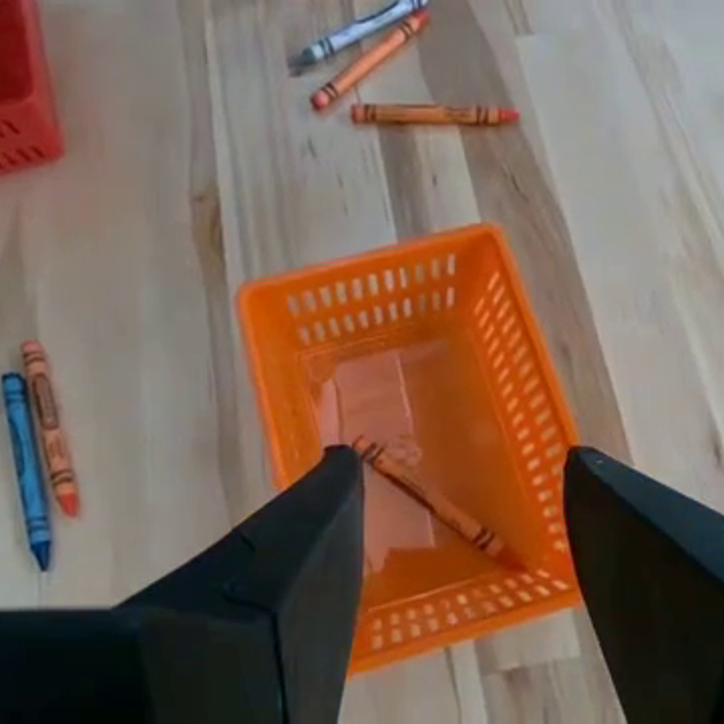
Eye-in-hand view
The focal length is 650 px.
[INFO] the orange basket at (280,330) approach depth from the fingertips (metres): 0.178
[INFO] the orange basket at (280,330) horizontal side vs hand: left
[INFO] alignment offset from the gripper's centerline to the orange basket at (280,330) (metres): 0.069 left; 0.032 down
